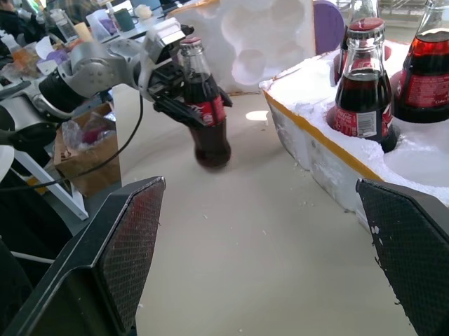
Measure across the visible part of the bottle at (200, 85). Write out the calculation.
Real span ≈ 18.2 cm
Edges: (191, 38), (216, 167)
Apparent span = sqrt((216 - 191)^2 + (167 - 38)^2) = 131 px
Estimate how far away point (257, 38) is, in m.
0.48
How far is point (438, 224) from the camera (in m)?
0.06
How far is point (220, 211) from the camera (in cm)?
36.8
